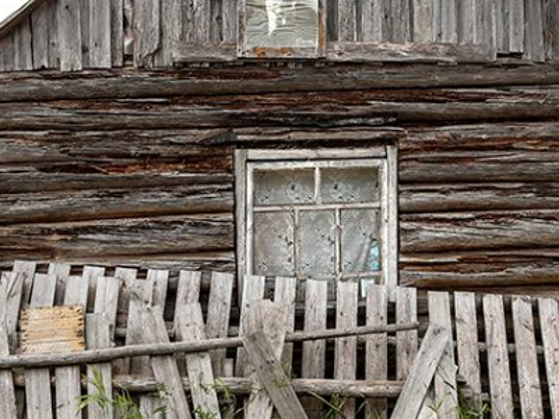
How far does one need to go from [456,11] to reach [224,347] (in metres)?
3.16

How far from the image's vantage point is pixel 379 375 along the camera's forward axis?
498cm

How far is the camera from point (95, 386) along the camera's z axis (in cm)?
477

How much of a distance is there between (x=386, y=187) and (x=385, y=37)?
119cm

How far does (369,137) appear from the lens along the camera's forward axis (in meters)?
5.53

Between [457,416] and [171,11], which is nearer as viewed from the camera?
[457,416]

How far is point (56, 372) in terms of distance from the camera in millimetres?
4777

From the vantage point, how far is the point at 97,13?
224 inches

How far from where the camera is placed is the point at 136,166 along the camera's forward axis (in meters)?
5.72

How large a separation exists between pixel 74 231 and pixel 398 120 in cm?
268

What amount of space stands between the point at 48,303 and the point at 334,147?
2.41 metres

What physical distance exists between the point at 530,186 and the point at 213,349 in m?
2.80

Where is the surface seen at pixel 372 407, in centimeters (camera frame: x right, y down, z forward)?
(63, 133, 478)

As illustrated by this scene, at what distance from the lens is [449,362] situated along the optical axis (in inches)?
187

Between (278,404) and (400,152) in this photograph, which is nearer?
(278,404)

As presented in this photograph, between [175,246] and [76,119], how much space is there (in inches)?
49.4

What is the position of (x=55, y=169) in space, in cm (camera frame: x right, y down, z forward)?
(-174, -31, 574)

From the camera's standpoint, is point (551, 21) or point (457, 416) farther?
point (551, 21)

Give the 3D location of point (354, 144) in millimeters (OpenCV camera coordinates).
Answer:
(588, -508, 5593)

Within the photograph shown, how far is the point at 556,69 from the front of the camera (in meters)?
5.61

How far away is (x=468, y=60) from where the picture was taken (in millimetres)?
5599
